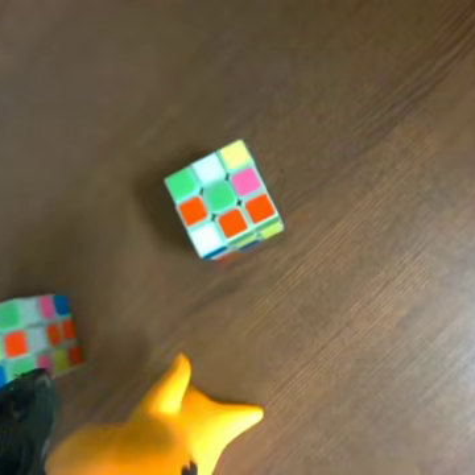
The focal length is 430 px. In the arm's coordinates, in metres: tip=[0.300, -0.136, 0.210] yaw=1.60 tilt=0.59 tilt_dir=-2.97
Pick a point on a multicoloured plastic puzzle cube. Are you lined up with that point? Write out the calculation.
Multicoloured plastic puzzle cube: at (230, 217)
Spot straight below the gripper: (293, 330)
Offset right in the image ≈ -0.036 m
Offset up in the image ≈ 0.072 m
Image right, in the arm's axes = (cos(yaw), sin(yaw)) = (cos(1.60), sin(1.60)) = (-0.029, 1.000)
Image up, in the arm's axes = (-sin(yaw), cos(yaw)) = (-1.000, -0.029)
Move = offset right × image right + offset up × image up = -0.036 × (-0.029, 1.000) + 0.072 × (-1.000, -0.029) = (-0.071, -0.038) m
Goal = tip + move = (0.300, -0.136) + (-0.071, -0.038) = (0.229, -0.174) m
Distance to move = √((-0.071)² + (-0.038)²) = 0.081 m
Lined up (within 0.02 m)? 0.081 ≥ 0.02, so no
